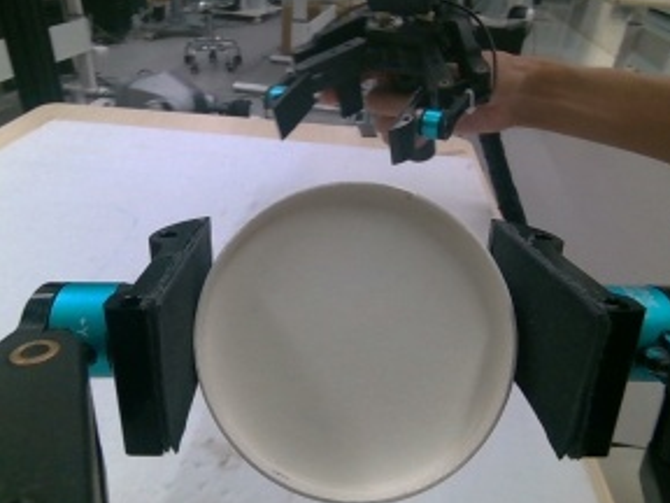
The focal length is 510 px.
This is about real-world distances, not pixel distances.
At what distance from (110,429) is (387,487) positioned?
21.1cm

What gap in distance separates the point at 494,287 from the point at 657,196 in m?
2.46

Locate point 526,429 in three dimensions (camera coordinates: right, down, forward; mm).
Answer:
(101, 94, 271)

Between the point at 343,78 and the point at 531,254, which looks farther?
the point at 343,78

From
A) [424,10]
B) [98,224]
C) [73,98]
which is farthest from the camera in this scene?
[73,98]

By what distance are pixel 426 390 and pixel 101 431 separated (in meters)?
0.22

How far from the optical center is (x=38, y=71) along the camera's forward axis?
1.25 metres

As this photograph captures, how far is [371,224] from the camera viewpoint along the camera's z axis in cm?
9.3

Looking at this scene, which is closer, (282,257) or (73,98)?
(282,257)

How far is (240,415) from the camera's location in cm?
8.2

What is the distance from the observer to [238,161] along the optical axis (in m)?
0.54

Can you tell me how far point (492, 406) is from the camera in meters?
0.08

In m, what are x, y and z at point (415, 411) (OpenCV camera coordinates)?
(0.013, 0.026, 0.083)

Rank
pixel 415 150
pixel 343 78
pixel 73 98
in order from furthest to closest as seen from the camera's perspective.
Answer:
pixel 73 98 > pixel 343 78 > pixel 415 150

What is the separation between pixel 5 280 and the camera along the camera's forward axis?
334 millimetres

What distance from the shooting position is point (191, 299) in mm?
90

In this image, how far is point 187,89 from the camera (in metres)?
2.03

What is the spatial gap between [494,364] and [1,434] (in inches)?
2.77

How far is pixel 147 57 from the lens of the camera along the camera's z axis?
3331 millimetres

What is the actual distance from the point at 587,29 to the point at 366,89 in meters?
3.87

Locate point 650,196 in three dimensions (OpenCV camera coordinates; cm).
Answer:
(130.1, -22.7, 216.0)

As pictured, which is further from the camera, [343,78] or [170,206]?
[170,206]

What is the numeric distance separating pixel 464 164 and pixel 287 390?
534 millimetres
